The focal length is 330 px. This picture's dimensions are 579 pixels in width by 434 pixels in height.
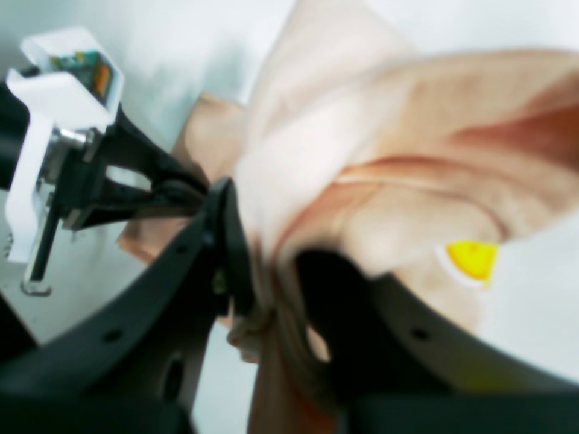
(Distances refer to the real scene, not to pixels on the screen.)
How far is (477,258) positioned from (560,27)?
0.170 metres

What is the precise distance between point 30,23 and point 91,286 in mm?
335

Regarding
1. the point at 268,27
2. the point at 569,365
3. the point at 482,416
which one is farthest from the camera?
the point at 268,27

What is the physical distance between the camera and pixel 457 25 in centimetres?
25.2

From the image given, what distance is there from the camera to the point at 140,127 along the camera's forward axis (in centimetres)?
30.5

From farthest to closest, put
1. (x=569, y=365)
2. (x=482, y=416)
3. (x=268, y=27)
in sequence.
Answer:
(x=268, y=27) → (x=569, y=365) → (x=482, y=416)

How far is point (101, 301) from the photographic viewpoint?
281 mm

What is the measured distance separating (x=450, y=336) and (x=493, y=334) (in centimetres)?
18.9

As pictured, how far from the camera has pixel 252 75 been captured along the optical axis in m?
0.285

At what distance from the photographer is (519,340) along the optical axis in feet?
0.687

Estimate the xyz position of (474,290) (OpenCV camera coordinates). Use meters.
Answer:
(0.118, 0.047, 0.219)

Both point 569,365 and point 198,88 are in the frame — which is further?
point 198,88

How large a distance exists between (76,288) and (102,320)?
28.5cm

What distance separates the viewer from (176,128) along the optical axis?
0.295 m

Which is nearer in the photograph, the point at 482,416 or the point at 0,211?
the point at 482,416

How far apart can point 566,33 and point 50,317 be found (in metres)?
0.468

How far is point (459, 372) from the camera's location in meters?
0.051

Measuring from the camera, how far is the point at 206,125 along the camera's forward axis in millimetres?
272

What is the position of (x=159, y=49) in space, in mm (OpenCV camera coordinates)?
(-129, -166, 317)

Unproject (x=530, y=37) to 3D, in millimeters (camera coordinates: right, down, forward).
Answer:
(167, -125, 239)

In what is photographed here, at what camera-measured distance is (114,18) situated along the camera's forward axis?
0.340 meters

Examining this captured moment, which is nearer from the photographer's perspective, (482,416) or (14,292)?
(482,416)
